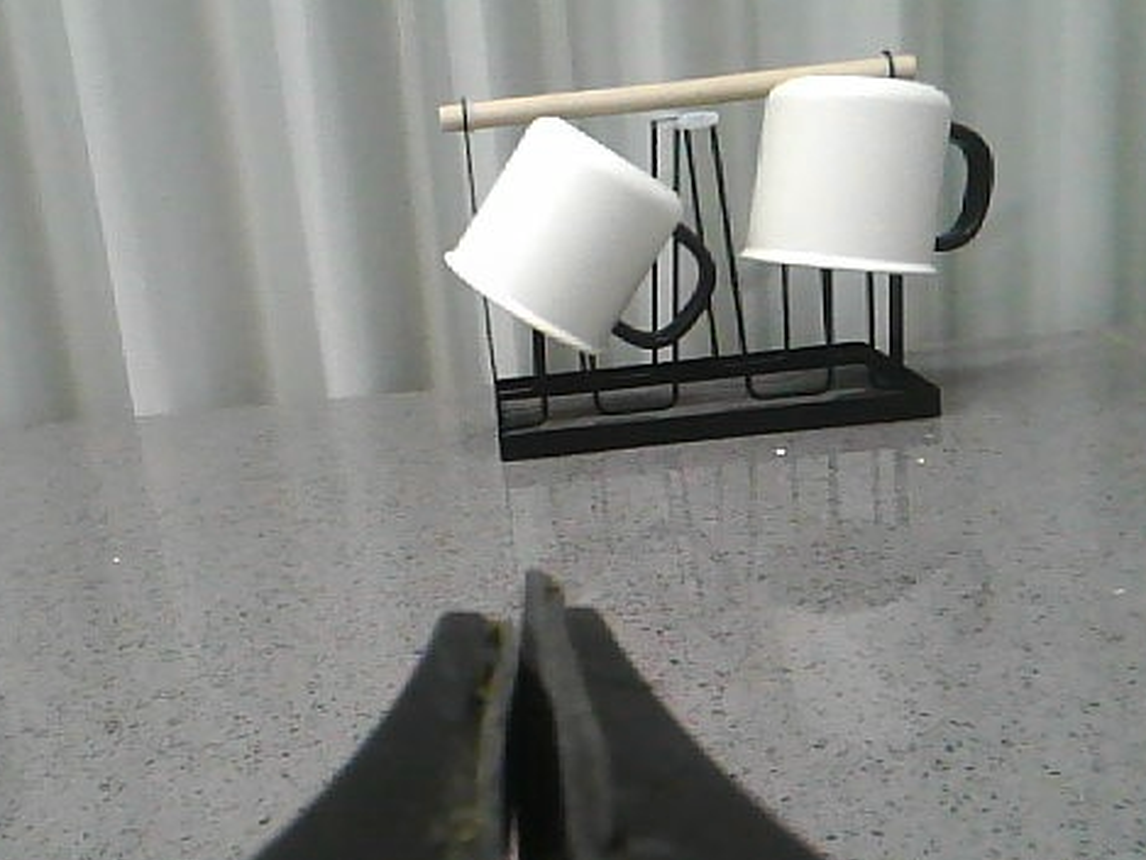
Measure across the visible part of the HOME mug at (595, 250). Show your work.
Actual size ≈ 8.7 cm
Endpoints: (543, 331), (645, 173)
Size in pixels = √((645 − 543)² + (331 − 173)²) = 188 px
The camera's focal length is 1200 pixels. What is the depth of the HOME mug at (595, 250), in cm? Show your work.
Distance = focal length × actual size / size in pixels = 1200 × 8.7 / 188 = 55.5 cm
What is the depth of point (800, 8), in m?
0.733
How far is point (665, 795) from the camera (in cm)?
7.8
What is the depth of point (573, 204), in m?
0.554
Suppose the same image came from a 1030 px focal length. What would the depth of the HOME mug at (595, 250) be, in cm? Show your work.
Distance = focal length × actual size / size in pixels = 1030 × 8.7 / 188 = 47.7 cm
